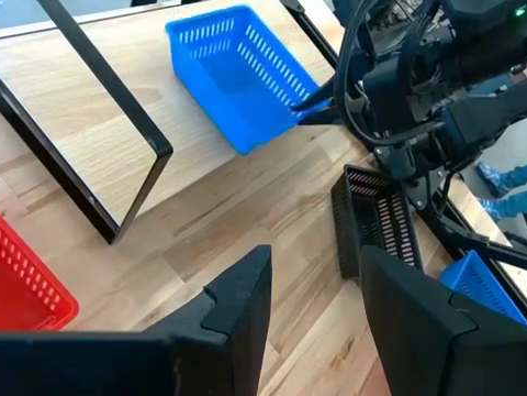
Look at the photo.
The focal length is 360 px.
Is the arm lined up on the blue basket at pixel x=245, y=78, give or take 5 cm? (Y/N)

N

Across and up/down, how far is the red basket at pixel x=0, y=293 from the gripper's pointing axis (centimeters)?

Aligning the claw with the red basket at pixel x=0, y=293 in the gripper's own frame takes 24.1 cm to the left and 10.9 cm down.

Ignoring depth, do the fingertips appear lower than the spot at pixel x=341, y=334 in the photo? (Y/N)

N.

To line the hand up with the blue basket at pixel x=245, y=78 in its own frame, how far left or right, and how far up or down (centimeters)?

Shift 6.9 cm to the left and 4.8 cm up.

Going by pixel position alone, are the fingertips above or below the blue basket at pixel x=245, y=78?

In the image, the fingertips are below the blue basket at pixel x=245, y=78.

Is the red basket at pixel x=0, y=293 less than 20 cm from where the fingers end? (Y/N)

N

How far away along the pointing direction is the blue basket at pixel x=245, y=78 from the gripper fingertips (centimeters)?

Roughly 38.9 cm ahead of the tips.

